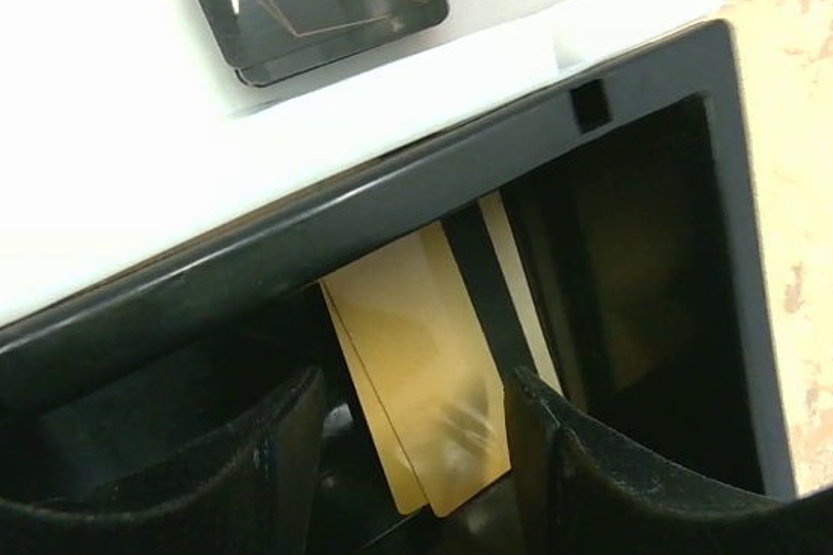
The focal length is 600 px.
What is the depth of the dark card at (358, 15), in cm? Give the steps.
True span ≈ 5.6 cm
Opposite edges: (207, 15), (445, 15)
Apparent span = 445 - 207 = 238 px
Depth = focal length × true span / apparent span = 600 × 5.6 / 238 = 14.1 cm
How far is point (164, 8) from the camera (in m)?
0.128
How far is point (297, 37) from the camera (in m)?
0.131
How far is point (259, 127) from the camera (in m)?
0.071
